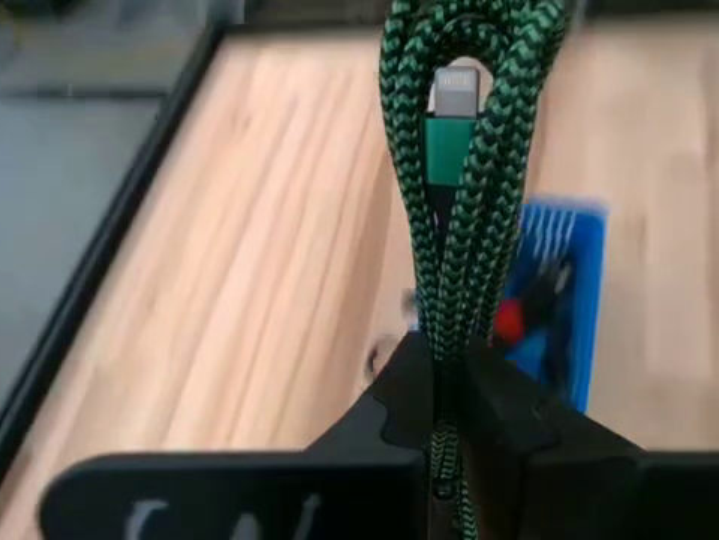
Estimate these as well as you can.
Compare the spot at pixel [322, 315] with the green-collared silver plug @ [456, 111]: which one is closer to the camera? The green-collared silver plug @ [456, 111], I think.
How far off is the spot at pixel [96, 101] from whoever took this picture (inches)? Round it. I'd estimate 87 in.
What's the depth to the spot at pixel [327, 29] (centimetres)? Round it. About 58 cm.
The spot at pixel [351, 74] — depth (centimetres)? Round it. Approximately 53 cm.
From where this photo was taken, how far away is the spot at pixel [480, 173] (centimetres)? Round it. Approximately 8 cm.
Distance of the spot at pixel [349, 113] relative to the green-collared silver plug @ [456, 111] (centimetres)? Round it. That's roughly 44 cm.
